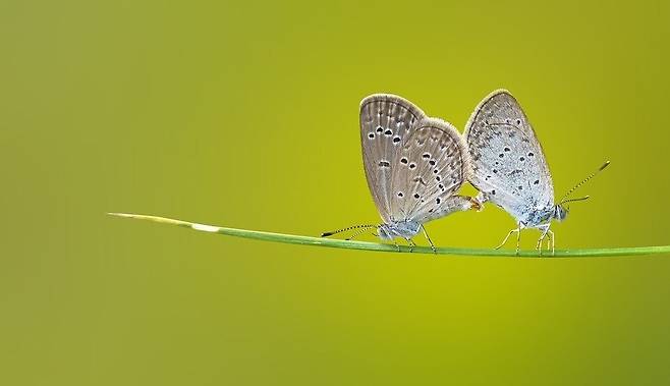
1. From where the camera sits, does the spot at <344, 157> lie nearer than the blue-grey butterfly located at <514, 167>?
Nope.
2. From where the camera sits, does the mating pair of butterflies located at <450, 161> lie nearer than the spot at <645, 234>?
Yep.
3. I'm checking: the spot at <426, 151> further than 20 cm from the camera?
Nope.
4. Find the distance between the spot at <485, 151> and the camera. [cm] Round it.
Close to 11 cm.
